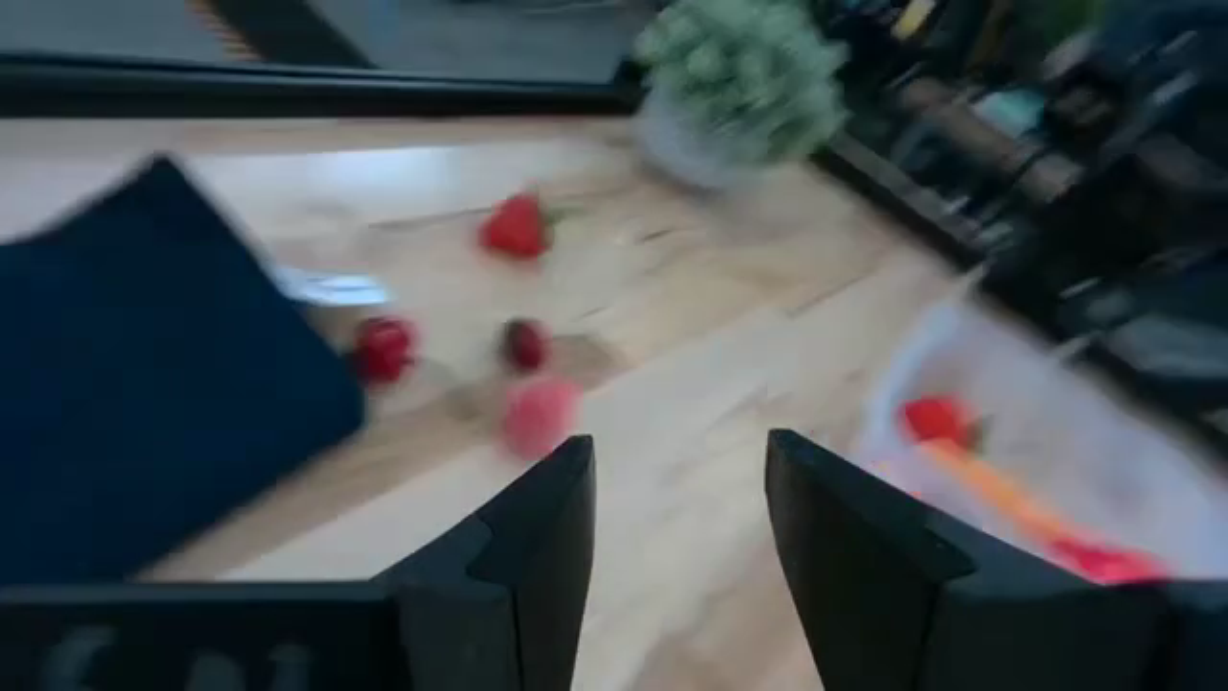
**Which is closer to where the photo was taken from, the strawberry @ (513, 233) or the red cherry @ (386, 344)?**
the red cherry

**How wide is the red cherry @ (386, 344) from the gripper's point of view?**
0.8 in

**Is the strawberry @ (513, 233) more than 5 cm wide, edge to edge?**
no

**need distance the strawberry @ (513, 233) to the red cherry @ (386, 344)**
4.4 in

